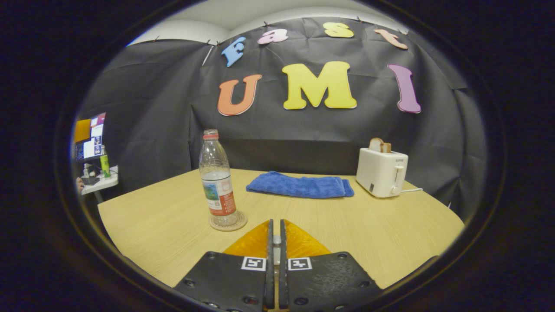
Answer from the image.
Looking at this photo, what's the depth of the surface at column 253, row 131? Use centimetres. Round it. Answer in JSON.
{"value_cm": 74}
Depth to the surface at column 175, row 93, please. Use centimetres. Round it. Answer in JSON.
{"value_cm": 65}
Any idea how far the surface at column 175, row 93 is from the surface at column 200, row 232? Use centimetres. Round it. Answer in JSON.
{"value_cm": 99}
The surface at column 202, row 88 is how far from the camera? Use centimetres. Round it. Answer in JSON.
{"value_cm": 84}
Need depth of the surface at column 200, row 232 from the camera. Use centimetres. Round it. Answer in JSON.
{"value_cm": 22}
